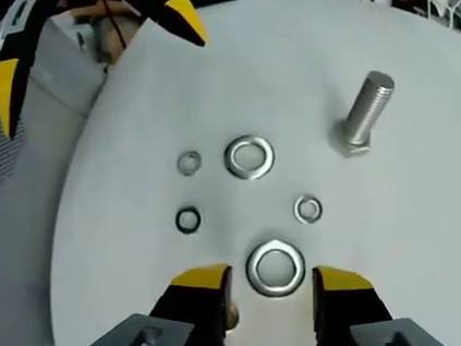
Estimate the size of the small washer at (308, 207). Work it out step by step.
Real size ≈ 1.9 cm
Edge pixels: (308, 194), (308, 223)
Size in the image = 223 - 194 = 29 px
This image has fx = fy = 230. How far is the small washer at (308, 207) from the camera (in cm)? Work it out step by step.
Distance from the camera = focal length · real size / size in the image = 230 · 1.9 / 29 = 15.1 cm
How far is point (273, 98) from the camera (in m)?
0.192
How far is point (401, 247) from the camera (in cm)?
13.1
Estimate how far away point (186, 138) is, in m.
0.171
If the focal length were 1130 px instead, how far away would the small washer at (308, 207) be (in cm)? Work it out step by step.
Distance from the camera = focal length · real size / size in the image = 1130 · 1.9 / 29 = 74.0 cm
